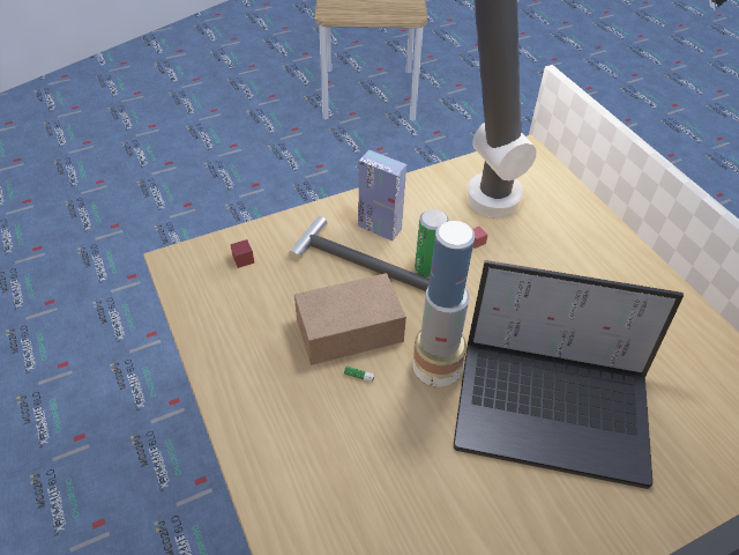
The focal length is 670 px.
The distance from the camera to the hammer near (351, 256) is 1.29 metres.
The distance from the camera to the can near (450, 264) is 0.92 metres.
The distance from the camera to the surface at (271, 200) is 2.58 metres.
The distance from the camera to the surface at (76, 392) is 2.01 metres.
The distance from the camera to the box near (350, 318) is 1.13 metres.
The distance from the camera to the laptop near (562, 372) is 1.14 metres.
